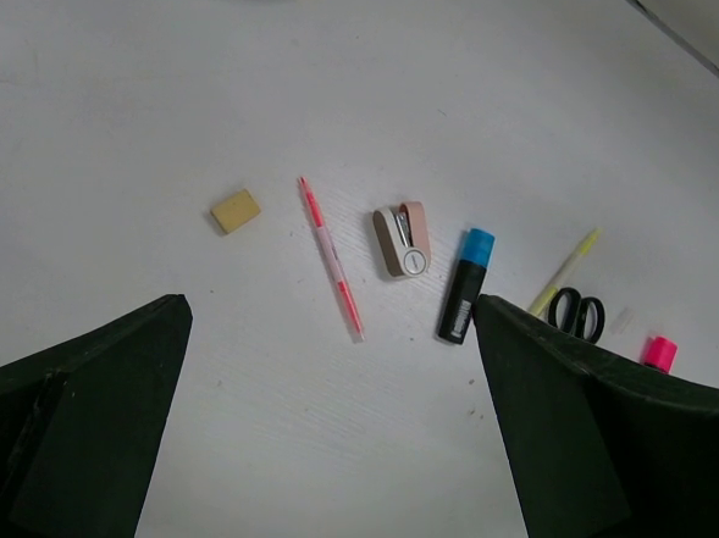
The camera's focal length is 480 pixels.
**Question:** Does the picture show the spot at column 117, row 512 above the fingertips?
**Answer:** No.

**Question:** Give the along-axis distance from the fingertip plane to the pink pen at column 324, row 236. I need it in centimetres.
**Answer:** 17.8cm.

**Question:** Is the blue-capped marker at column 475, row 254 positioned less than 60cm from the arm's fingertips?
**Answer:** Yes.

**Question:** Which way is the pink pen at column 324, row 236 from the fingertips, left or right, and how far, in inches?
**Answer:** Left: 0.6in.

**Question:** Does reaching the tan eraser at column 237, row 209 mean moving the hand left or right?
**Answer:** Left.

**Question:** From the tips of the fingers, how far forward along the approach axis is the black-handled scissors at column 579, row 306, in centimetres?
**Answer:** 17.2cm.

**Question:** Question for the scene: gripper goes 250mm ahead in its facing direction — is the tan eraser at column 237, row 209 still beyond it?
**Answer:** No.

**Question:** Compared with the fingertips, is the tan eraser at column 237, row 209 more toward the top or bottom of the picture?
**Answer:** Top.

